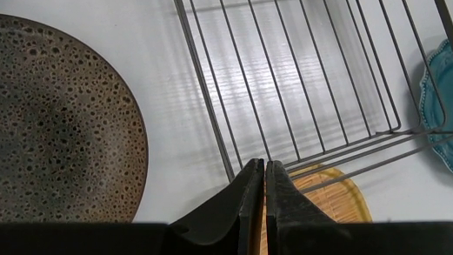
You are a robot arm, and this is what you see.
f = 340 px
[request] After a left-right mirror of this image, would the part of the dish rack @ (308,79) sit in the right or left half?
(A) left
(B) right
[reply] (A) left
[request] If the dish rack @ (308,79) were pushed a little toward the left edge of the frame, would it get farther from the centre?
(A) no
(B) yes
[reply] (A) no
